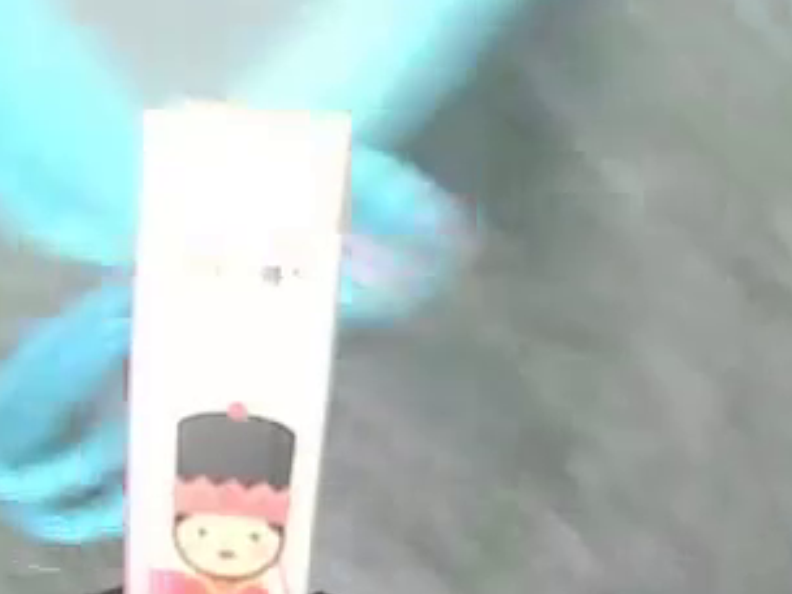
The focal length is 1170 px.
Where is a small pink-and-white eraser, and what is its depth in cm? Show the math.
Position in the image: (235, 394)
Edge pixels: (130, 432), (322, 444)
Size in pixels = √((322 - 130)² + (444 - 432)²) = 192 px
Real size ≈ 1.9 cm
Depth = focal length · real size / size in pixels = 1170 · 1.9 / 192 = 11.6 cm
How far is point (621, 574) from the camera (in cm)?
23.7
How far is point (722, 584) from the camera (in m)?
0.24
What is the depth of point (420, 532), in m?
0.23
